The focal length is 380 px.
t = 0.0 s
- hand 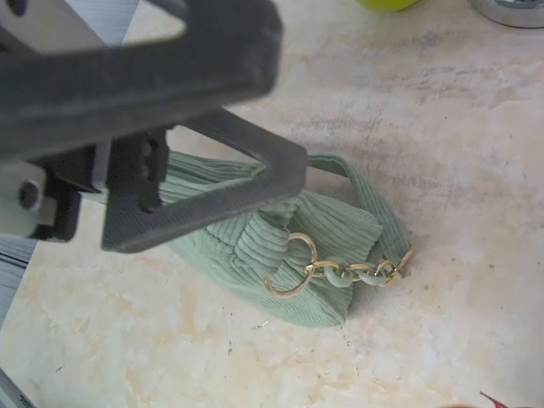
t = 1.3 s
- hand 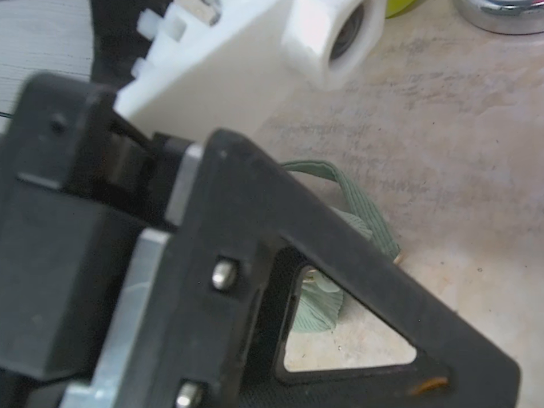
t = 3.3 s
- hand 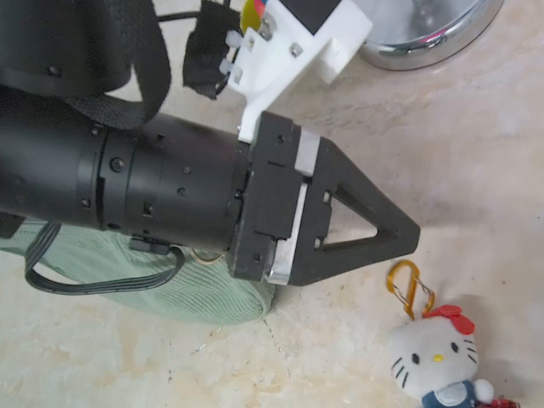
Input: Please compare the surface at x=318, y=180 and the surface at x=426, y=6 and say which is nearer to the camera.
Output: surface at x=318, y=180
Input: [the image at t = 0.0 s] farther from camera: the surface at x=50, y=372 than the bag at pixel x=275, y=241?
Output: yes
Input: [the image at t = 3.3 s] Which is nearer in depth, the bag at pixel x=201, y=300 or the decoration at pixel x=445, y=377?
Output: decoration
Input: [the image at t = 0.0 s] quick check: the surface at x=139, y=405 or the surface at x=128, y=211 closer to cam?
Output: surface at x=128, y=211
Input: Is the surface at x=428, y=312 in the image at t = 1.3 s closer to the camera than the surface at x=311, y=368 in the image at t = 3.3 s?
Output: yes
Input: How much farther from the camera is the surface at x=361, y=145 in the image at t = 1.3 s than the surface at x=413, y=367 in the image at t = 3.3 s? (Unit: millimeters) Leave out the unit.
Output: 111
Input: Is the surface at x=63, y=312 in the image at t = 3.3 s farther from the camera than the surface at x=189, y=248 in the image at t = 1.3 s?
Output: yes
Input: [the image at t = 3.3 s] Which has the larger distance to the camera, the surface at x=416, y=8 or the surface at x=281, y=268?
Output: surface at x=416, y=8
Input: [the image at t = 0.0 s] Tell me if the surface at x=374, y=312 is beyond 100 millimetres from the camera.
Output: yes
